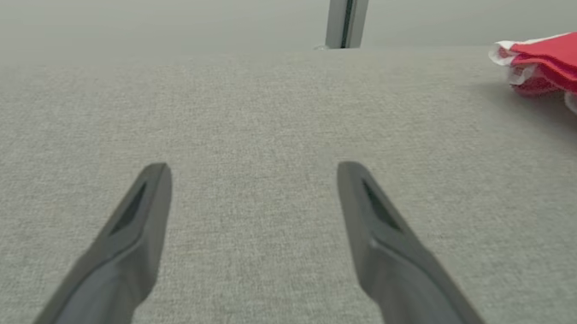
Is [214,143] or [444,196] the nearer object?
[444,196]

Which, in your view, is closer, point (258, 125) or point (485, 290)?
point (485, 290)

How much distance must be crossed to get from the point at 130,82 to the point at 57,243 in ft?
0.596

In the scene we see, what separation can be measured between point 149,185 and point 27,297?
12.5 centimetres

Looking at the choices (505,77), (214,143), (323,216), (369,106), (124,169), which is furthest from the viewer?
(505,77)

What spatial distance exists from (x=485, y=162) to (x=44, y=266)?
0.245 m

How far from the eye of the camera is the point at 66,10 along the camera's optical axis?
646 millimetres

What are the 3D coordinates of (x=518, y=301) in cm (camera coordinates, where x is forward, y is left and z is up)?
(18.6, -9.8, -6.0)

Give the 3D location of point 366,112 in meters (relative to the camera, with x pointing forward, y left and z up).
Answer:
(0.301, -0.055, 0.035)

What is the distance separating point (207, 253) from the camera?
19.5 centimetres

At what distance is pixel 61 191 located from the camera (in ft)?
0.731

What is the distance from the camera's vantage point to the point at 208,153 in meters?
0.254

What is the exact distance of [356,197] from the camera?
0.092 meters

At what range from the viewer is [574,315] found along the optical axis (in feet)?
0.598

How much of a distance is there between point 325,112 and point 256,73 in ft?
0.303

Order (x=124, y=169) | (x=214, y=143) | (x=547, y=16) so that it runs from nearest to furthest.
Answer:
(x=124, y=169) < (x=214, y=143) < (x=547, y=16)

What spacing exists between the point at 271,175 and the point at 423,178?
3.39 inches

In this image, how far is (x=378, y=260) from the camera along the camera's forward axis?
0.078 metres

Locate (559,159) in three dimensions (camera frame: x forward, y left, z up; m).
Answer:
(0.266, -0.167, 0.002)

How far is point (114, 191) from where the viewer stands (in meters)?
0.224

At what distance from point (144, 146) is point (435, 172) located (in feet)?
0.578

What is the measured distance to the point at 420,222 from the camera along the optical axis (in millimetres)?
216

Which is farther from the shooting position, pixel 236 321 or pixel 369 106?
pixel 369 106
